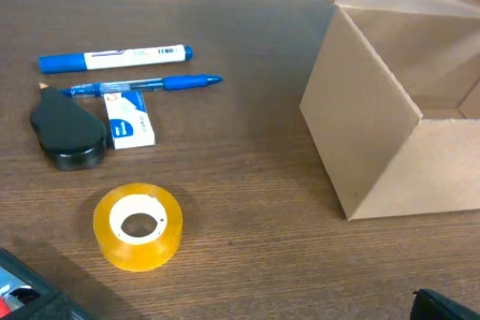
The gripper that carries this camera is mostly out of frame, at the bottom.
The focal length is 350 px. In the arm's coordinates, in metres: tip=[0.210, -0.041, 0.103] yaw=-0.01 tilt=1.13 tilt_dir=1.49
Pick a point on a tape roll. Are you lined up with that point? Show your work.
Tape roll: pixel (139, 253)
Where the gripper would land if lowered straight down: below the picture
Offset right in the picture ≈ -0.047 m
Offset up in the picture ≈ 0.064 m
Picture right, in the arm's axes = (cos(yaw), sin(yaw)) = (cos(-0.01), sin(-0.01)) = (1.000, -0.010)
Picture up, in the arm's axes = (-sin(yaw), cos(yaw)) = (0.010, 1.000)
Move = offset right * picture right + offset up * picture up = -0.047 * (1.000, -0.010) + 0.064 * (0.010, 1.000) = (-0.046, 0.064) m
New position = tip + move = (0.210, -0.041) + (-0.046, 0.064) = (0.164, 0.023) m
Length of the move = sqrt((-0.046)^2 + 0.064^2) = 0.079 m
Lined up (within 0.02 m)? 0.079 >= 0.02, so no
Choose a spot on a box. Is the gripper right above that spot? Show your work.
Box: pixel (127, 108)
Where the gripper would land if lowered straight down: below the picture
Offset right in the picture ≈ -0.080 m
Offset up in the picture ≈ 0.187 m
Picture right, in the arm's axes = (cos(yaw), sin(yaw)) = (cos(-0.01), sin(-0.01)) = (1.000, -0.010)
Picture up, in the arm's axes = (-sin(yaw), cos(yaw)) = (0.010, 1.000)
Move = offset right * picture right + offset up * picture up = -0.080 * (1.000, -0.010) + 0.187 * (0.010, 1.000) = (-0.078, 0.188) m
New position = tip + move = (0.210, -0.041) + (-0.078, 0.188) = (0.132, 0.147) m
Length of the move = sqrt((-0.078)^2 + 0.188^2) = 0.204 m
Lined up (within 0.02 m)? 0.204 >= 0.02, so no
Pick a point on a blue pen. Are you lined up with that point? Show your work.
Blue pen: pixel (174, 83)
Where the gripper would land if lowered straight down: below the picture
Offset right in the picture ≈ -0.049 m
Offset up in the picture ≈ 0.238 m
Picture right, in the arm's axes = (cos(yaw), sin(yaw)) = (cos(-0.01), sin(-0.01)) = (1.000, -0.010)
Picture up, in the arm's axes = (-sin(yaw), cos(yaw)) = (0.010, 1.000)
Move = offset right * picture right + offset up * picture up = -0.049 * (1.000, -0.010) + 0.238 * (0.010, 1.000) = (-0.047, 0.238) m
New position = tip + move = (0.210, -0.041) + (-0.047, 0.238) = (0.163, 0.197) m
Length of the move = sqrt((-0.047)^2 + 0.238^2) = 0.243 m
Lined up (within 0.02 m)? 0.243 >= 0.02, so no
